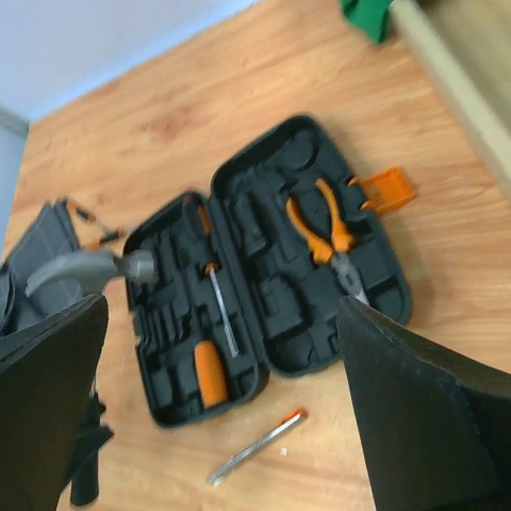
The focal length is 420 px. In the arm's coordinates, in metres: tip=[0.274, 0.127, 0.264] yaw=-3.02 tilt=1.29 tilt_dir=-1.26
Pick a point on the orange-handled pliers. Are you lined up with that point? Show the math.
Orange-handled pliers: pixel (332, 254)
Where the gripper would land if lowered vertically: (397, 366)
Offset right in the image ≈ -0.039 m
Offset up in the image ≈ 0.099 m
Image right, in the arm's axes = (cos(yaw), sin(yaw)) = (cos(-3.02), sin(-3.02)) = (-0.993, -0.121)
Image up, in the arm's axes = (-sin(yaw), cos(yaw)) = (0.121, -0.993)
Move = offset right × image right + offset up × image up = -0.039 × (-0.993, -0.121) + 0.099 × (0.121, -0.993) = (0.051, -0.094) m
Target = tip + move = (0.274, 0.127) + (0.051, -0.094) = (0.325, 0.033) m
Length of the move = √(0.051² + (-0.094)²) = 0.107 m
Lined up (within 0.02 m)? 0.107 ≥ 0.02, so no
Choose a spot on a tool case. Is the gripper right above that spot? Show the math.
Tool case: pixel (280, 297)
Where the gripper would land if lowered vertically: (397, 366)
Offset right in the image ≈ -0.093 m
Offset up in the image ≈ 0.067 m
Image right, in the arm's axes = (cos(yaw), sin(yaw)) = (cos(-3.02), sin(-3.02)) = (-0.993, -0.121)
Image up, in the arm's axes = (-sin(yaw), cos(yaw)) = (0.121, -0.993)
Move = offset right × image right + offset up × image up = -0.093 × (-0.993, -0.121) + 0.067 × (0.121, -0.993) = (0.100, -0.055) m
Target = tip + move = (0.274, 0.127) + (0.100, -0.055) = (0.374, 0.072) m
Length of the move = √(0.100² + (-0.055)²) = 0.114 m
Lined up (within 0.02 m)? 0.114 ≥ 0.02, so no
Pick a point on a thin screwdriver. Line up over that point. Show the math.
Thin screwdriver: pixel (197, 226)
Where the gripper would land if lowered vertically: (397, 366)
Offset right in the image ≈ -0.192 m
Offset up in the image ≈ 0.162 m
Image right, in the arm's axes = (cos(yaw), sin(yaw)) = (cos(-3.02), sin(-3.02)) = (-0.993, -0.121)
Image up, in the arm's axes = (-sin(yaw), cos(yaw)) = (0.121, -0.993)
Move = offset right × image right + offset up × image up = -0.192 × (-0.993, -0.121) + 0.162 × (0.121, -0.993) = (0.210, -0.138) m
Target = tip + move = (0.274, 0.127) + (0.210, -0.138) = (0.484, -0.011) m
Length of the move = √(0.210² + (-0.138)²) = 0.251 m
Already lined up (within 0.02 m)? 0.251 ≥ 0.02, so no
